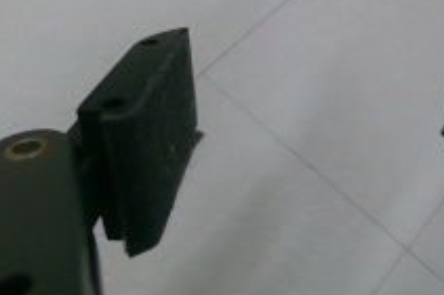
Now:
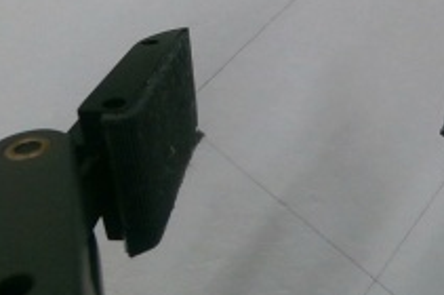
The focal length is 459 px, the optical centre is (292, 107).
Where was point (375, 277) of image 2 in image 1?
[407, 247]
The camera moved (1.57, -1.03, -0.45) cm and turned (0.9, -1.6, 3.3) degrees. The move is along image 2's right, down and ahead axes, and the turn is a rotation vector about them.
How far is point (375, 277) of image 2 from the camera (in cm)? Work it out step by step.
Match in image 1: (407, 247)
Lens distortion: small
Without the rotation = (407, 247) rotated by (-0.9, 1.6, -3.3) degrees = (430, 249)
Parallax in x = 430 - 375 = 55 px
Pixels from centre = 430 - 292 = 138 px
Depth = (focal length * move right - pixels from centre * move ahead) / parallax = (459 * 1.57 - 138 * (-0.45)) / 55 = (720.63 - (-62.1)) / 55 = 782.73 / 55 = 14.2 cm
